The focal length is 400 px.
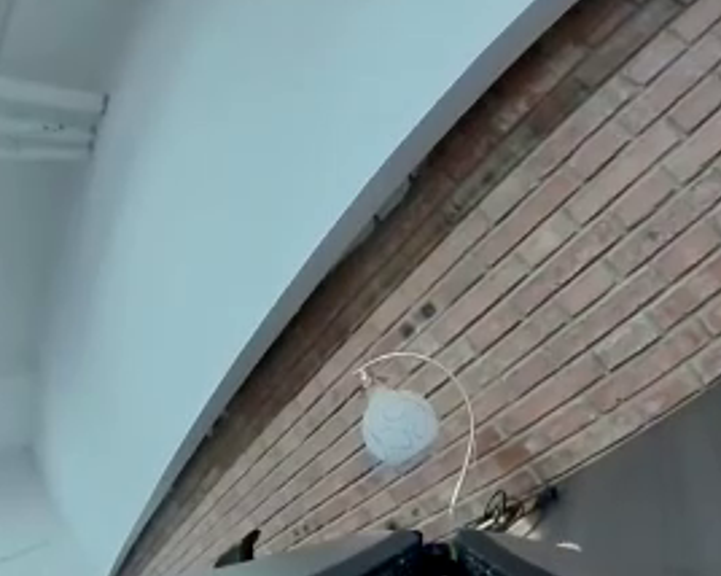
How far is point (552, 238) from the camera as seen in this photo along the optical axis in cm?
67.7

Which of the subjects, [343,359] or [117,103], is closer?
[343,359]

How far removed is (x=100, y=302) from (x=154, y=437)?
24.73 inches

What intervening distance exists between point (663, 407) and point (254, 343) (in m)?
0.927

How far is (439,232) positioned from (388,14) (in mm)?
442

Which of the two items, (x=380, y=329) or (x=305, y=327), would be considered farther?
(x=305, y=327)

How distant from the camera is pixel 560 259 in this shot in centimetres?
66.9

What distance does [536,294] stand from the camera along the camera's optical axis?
699 mm

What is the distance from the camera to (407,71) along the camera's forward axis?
0.703 meters

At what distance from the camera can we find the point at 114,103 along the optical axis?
1536 mm

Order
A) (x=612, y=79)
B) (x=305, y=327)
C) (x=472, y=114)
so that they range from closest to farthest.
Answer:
(x=612, y=79) < (x=472, y=114) < (x=305, y=327)

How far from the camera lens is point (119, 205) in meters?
1.478

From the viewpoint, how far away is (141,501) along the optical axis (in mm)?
1651

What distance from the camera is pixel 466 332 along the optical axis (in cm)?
79.0

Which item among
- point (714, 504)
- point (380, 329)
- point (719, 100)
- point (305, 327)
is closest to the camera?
point (714, 504)

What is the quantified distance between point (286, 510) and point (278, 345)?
1.776 ft

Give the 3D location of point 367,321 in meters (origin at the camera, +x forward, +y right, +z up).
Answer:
(0.947, 0.014, -0.077)

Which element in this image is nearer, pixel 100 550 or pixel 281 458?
pixel 281 458

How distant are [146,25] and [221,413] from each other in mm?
1441

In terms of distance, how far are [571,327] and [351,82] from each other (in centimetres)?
63.5

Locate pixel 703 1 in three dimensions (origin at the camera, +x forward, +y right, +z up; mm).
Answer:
(480, 555, 530)

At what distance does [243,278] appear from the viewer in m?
1.010

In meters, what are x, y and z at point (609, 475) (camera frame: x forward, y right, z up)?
(0.516, 0.386, -0.294)
